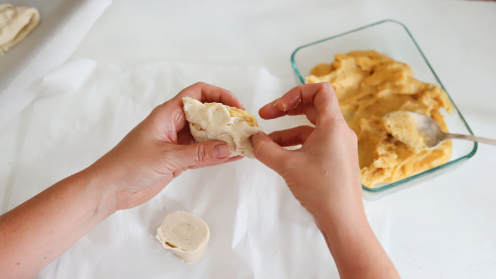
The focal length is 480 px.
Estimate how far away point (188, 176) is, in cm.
54.5
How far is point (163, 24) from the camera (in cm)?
68.3
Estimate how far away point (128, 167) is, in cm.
44.7
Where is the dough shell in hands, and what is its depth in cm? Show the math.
Position in the image: (221, 125)
Opposite edges: (184, 107), (252, 144)
Size in pixels = sqrt((252 - 184)^2 + (144 - 107)^2) = 77 px
Actual size ≈ 7.5 cm
Depth = focal length * actual size / size in pixels = 480 * 7.5 / 77 = 46.8 cm
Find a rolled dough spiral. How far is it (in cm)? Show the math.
Position in the image: (184, 236)
Opposite edges: (163, 219), (204, 251)
Size in pixels = sqrt((204 - 163)^2 + (251 - 219)^2) = 52 px
Actual size ≈ 5.5 cm
Depth = focal length * actual size / size in pixels = 480 * 5.5 / 52 = 50.8 cm
